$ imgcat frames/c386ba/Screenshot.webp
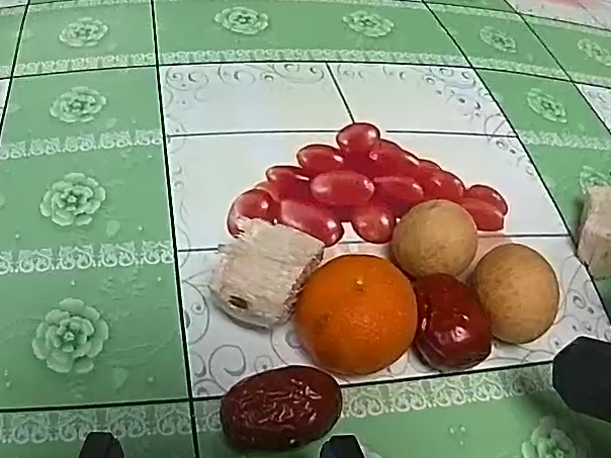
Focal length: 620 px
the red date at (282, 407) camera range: 13.9cm.
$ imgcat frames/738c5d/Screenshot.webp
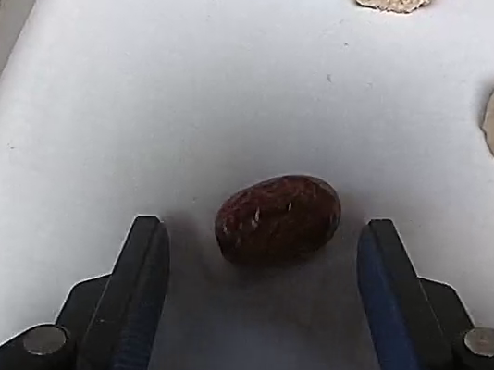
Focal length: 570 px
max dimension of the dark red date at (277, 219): 2.9cm.
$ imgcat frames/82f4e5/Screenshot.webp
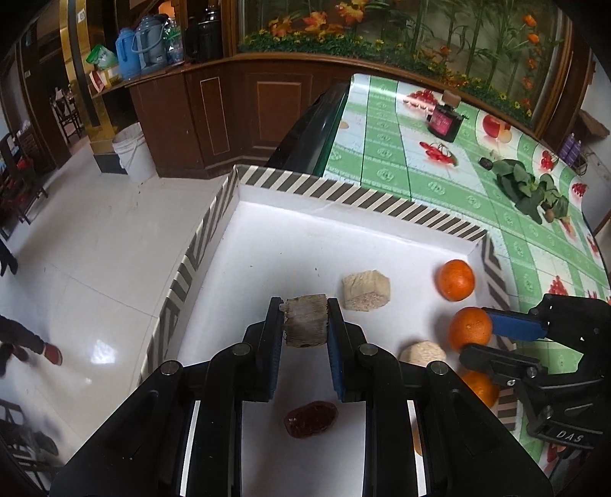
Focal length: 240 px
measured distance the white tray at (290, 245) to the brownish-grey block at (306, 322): 7.3cm.
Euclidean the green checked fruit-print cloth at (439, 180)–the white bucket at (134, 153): 166.2cm.
